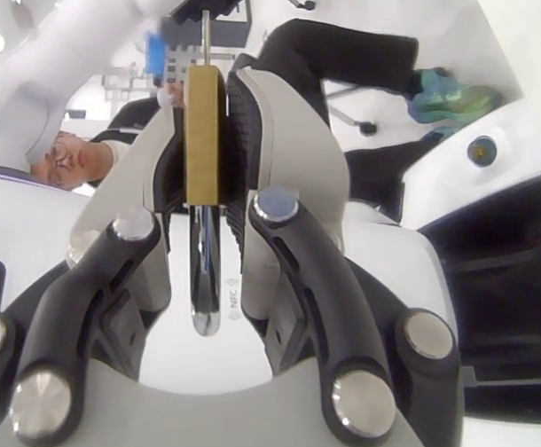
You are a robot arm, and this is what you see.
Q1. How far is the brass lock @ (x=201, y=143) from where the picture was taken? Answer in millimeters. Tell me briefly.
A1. I'd say 97 millimetres.

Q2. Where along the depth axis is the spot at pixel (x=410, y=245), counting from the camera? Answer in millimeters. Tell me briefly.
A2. That's 513 millimetres.

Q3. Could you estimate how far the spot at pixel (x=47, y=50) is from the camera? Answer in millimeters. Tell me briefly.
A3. Around 458 millimetres.

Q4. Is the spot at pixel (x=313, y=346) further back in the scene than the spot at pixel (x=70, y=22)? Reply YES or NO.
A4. NO

